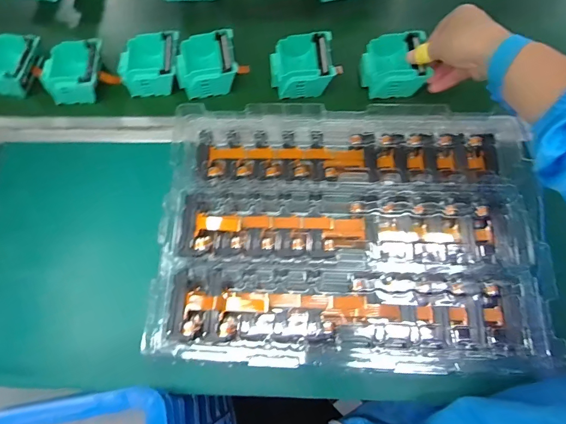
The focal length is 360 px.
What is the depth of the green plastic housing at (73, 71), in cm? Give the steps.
Opposite edges: (70, 40), (70, 104)
Actual size ≈ 8.8 cm
Size in pixels = 104 - 40 = 64 px
Distance from the camera = focal length * actual size / size in pixels = 360 * 8.8 / 64 = 49.5 cm
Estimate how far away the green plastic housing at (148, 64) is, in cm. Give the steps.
Opposite edges: (147, 33), (147, 97)
Actual size ≈ 8.7 cm
Size in pixels = 97 - 33 = 64 px
Distance from the camera = focal length * actual size / size in pixels = 360 * 8.7 / 64 = 48.9 cm
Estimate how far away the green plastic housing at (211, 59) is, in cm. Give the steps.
Opposite edges: (207, 32), (207, 97)
Actual size ≈ 8.8 cm
Size in pixels = 97 - 32 = 65 px
Distance from the camera = focal length * actual size / size in pixels = 360 * 8.8 / 65 = 48.7 cm
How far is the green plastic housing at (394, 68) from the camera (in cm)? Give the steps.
Opposite edges: (359, 70), (431, 70)
Actual size ≈ 9.6 cm
Size in pixels = 431 - 359 = 72 px
Distance from the camera = focal length * actual size / size in pixels = 360 * 9.6 / 72 = 48.0 cm
